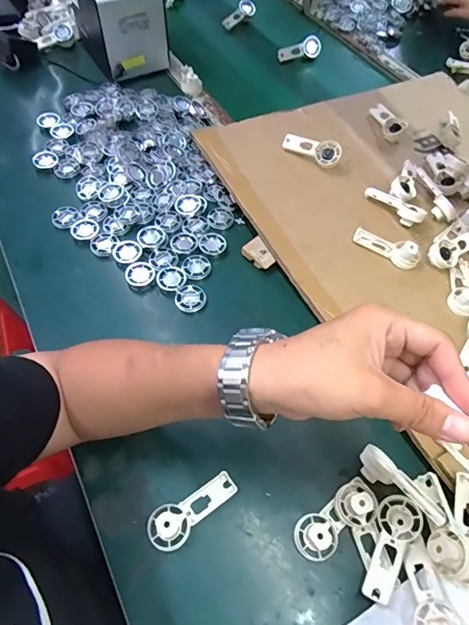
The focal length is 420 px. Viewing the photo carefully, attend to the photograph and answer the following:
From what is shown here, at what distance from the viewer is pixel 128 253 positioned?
586mm

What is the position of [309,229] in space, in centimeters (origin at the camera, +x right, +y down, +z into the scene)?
(10.6, -11.8, 59.6)

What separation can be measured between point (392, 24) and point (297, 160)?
67.7 centimetres

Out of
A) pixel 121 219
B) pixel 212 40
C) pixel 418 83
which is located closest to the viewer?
pixel 121 219

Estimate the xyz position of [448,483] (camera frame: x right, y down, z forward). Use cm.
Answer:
(21.3, 17.0, 41.9)

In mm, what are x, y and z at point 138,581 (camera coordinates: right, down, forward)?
(-89, 249, 390)

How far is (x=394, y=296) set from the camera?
0.554 meters

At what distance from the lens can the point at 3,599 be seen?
25.6 centimetres

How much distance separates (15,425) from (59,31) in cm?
91.4

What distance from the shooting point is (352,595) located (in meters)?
0.385

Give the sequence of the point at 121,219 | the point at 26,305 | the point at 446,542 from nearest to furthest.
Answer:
the point at 446,542
the point at 26,305
the point at 121,219

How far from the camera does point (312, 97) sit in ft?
2.924

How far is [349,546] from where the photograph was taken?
404 millimetres

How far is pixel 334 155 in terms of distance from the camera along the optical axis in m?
0.661

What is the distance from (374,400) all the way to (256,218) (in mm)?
420

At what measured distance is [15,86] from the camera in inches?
31.68

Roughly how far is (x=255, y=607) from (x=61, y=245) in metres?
0.507

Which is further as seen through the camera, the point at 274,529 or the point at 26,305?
the point at 26,305

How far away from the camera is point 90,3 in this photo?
76.3cm

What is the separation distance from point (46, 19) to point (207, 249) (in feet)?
2.601

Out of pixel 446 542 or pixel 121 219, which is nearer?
pixel 446 542

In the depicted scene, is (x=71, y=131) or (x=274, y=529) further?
(x=71, y=131)

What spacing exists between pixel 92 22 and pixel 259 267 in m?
0.648
